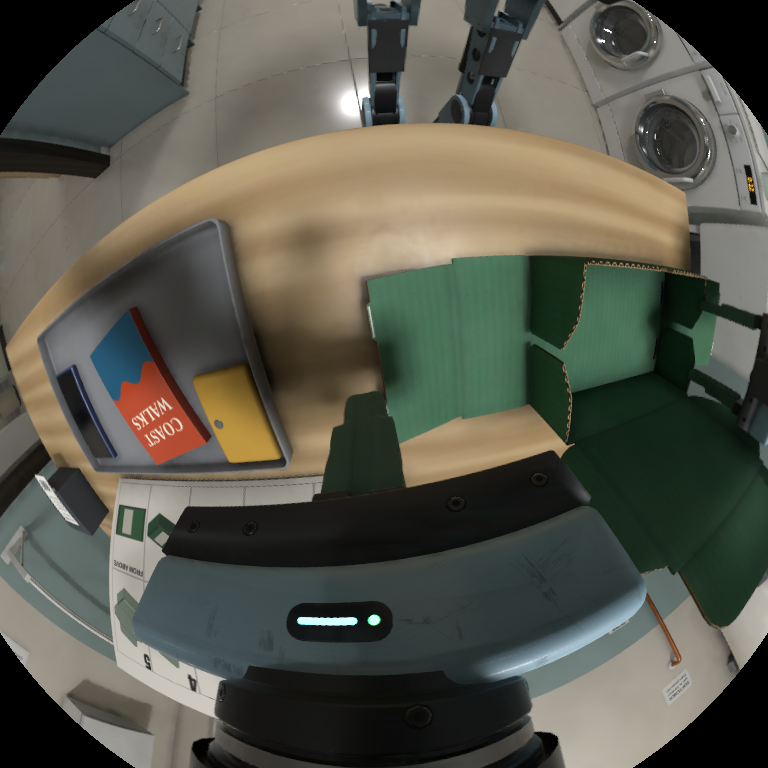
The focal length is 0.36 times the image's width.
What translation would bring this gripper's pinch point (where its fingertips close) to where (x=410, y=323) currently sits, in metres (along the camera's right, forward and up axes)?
(0.027, 0.036, 0.056)

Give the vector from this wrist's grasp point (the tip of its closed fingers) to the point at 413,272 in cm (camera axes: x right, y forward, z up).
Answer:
(2.9, 2.5, 8.9)

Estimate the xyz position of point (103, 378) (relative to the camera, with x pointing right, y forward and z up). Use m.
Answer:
(-0.303, 0.187, 0.006)

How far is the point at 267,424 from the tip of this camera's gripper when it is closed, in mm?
117

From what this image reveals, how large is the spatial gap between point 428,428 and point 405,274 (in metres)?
0.125

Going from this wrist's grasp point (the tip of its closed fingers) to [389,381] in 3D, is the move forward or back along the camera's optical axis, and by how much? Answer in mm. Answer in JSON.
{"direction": "forward", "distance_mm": 43}

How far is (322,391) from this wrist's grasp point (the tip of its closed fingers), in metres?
0.088

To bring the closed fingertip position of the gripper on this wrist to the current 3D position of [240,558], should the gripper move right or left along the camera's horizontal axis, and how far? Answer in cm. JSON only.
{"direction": "left", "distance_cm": 2.4}

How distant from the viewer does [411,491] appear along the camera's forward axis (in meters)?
0.062

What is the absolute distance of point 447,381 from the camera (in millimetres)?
222

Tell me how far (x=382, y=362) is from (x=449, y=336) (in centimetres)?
6.1

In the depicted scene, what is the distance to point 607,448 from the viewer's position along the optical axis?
0.165 m

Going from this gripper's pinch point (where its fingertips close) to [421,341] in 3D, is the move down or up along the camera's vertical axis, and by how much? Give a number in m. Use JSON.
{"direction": "up", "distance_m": 0.044}

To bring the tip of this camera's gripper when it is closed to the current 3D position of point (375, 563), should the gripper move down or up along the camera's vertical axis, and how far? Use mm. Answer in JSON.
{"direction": "down", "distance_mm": 22}

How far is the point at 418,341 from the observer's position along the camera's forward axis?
0.196 meters

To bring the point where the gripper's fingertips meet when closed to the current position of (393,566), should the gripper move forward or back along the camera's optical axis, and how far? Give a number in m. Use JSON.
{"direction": "back", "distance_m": 0.108}

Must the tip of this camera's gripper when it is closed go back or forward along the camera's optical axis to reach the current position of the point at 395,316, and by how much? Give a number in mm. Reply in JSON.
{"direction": "forward", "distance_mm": 29}

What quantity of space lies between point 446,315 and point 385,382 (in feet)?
0.227

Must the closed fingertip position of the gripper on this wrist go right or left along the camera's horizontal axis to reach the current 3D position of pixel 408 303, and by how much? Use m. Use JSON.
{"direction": "right", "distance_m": 0.026}

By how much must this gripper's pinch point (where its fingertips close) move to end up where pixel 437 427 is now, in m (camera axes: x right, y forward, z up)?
(0.059, 0.099, -0.027)
